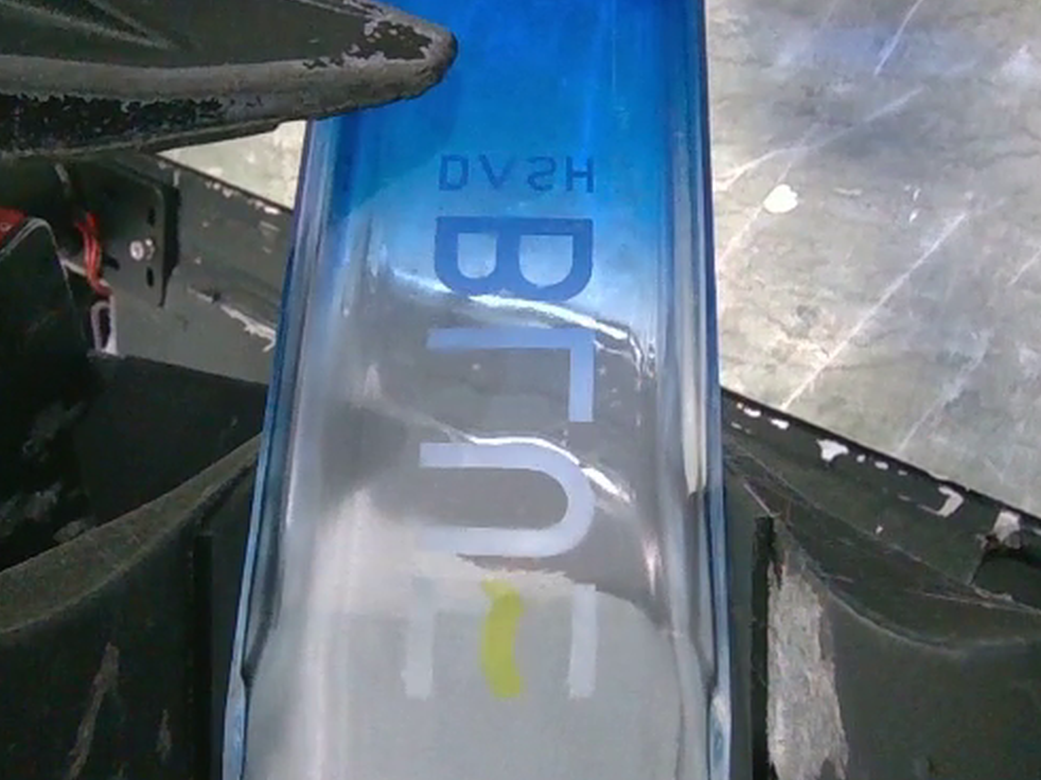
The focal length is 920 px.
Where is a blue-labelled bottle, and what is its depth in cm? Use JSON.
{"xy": [478, 696], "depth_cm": 10.5}
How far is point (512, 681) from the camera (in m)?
0.105
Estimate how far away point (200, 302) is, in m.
0.483
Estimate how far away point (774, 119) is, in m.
0.306
